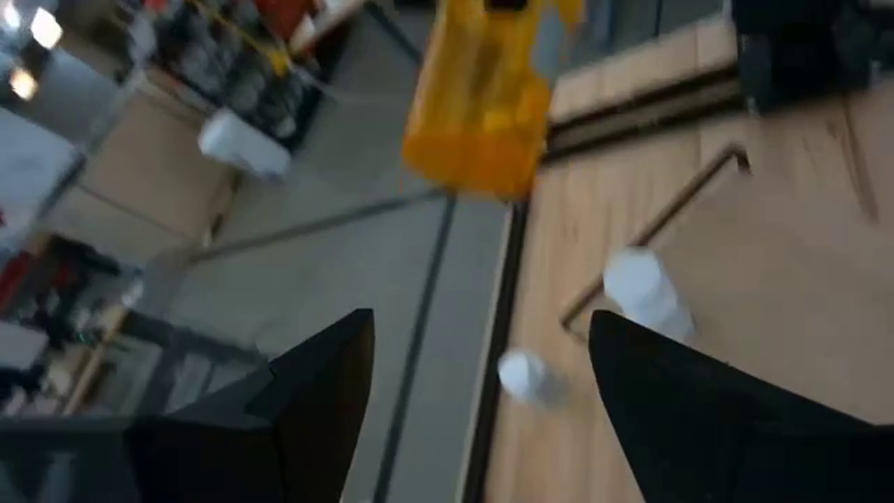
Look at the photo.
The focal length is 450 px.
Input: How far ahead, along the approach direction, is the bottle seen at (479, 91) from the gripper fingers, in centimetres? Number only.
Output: 2.3
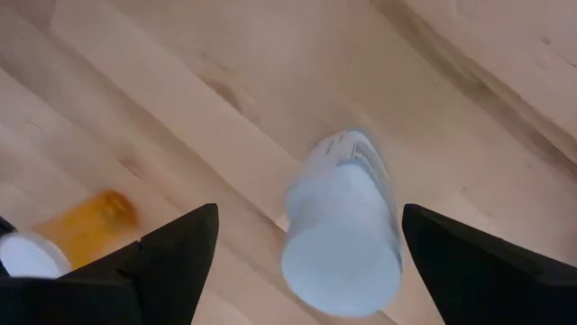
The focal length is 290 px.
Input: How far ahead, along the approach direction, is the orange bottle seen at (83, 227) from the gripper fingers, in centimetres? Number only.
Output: 6.7
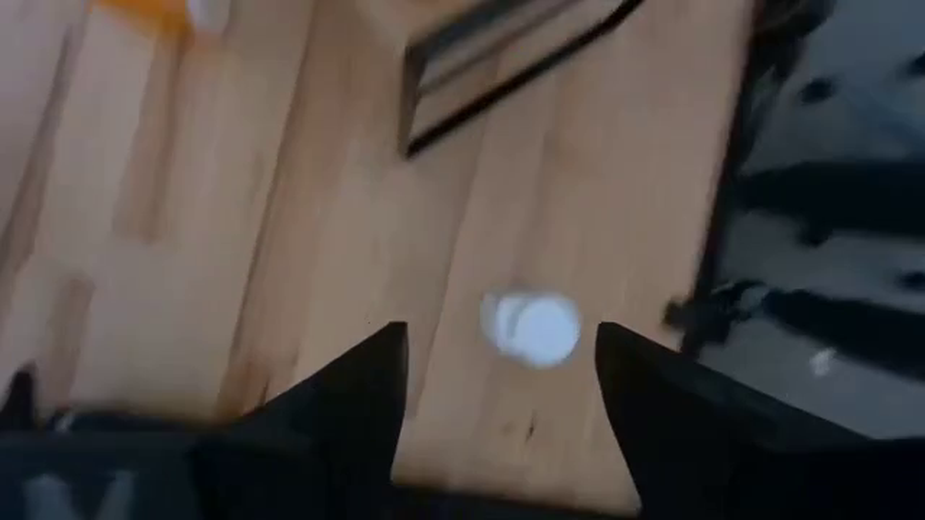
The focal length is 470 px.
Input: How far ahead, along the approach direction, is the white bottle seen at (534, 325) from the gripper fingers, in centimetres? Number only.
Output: 15.0
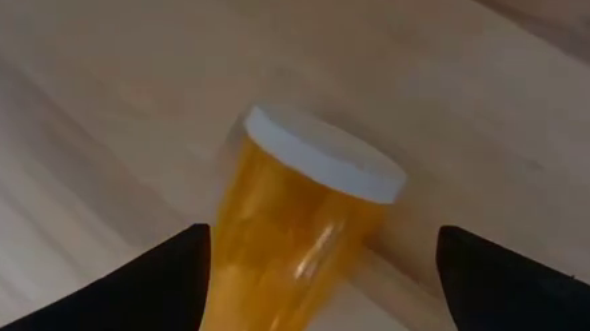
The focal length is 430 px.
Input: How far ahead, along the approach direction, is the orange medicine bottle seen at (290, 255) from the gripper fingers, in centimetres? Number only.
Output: 1.1
